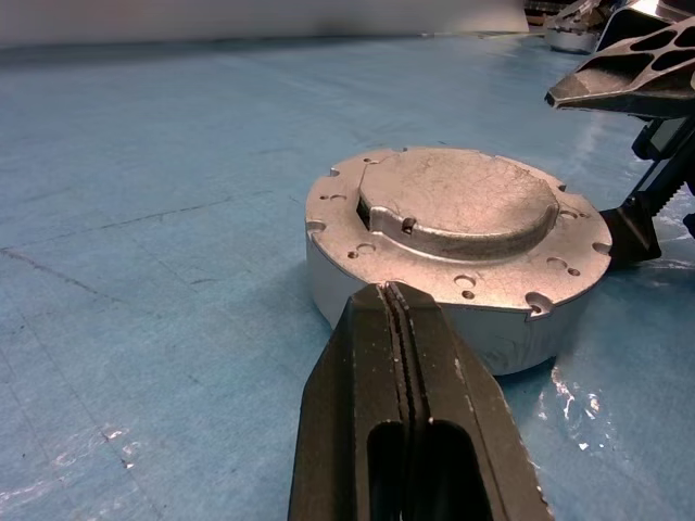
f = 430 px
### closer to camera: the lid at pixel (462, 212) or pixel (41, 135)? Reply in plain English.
The nearer to the camera, of the lid at pixel (462, 212) and pixel (41, 135), is the lid at pixel (462, 212).

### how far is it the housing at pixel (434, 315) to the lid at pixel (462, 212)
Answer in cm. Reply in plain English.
The distance of the housing at pixel (434, 315) from the lid at pixel (462, 212) is about 5.8cm.

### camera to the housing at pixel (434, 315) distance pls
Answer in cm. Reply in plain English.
The camera sees the housing at pixel (434, 315) at a depth of 8.2cm.

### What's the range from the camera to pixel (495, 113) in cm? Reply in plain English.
The camera sees pixel (495, 113) at a depth of 38.4cm.

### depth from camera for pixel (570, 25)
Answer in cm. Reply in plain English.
In camera coordinates, pixel (570, 25) has a depth of 81.2cm.

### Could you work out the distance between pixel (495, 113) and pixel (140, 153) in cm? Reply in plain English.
A straight line from pixel (495, 113) to pixel (140, 153) would be 29.6cm long.

